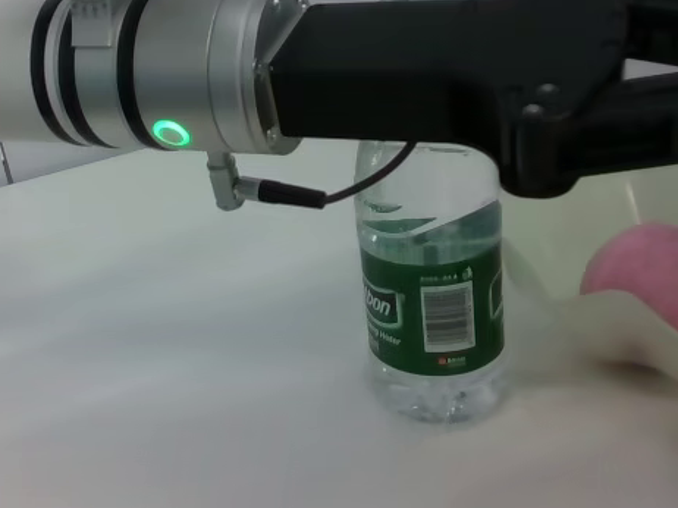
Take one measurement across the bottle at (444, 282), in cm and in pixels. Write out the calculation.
True size ≈ 5.7 cm
Edges: (364, 285), (501, 281)
Size in pixels = √((501 - 364)² + (285 - 281)²) = 137 px
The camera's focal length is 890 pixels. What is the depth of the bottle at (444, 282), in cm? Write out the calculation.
Depth = focal length · true size / size in pixels = 890 · 5.7 / 137 = 37.0 cm
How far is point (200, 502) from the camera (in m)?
0.372
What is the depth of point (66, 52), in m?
0.311
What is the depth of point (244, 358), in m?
0.470
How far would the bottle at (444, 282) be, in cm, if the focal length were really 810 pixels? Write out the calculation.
Depth = focal length · true size / size in pixels = 810 · 5.7 / 137 = 33.7 cm
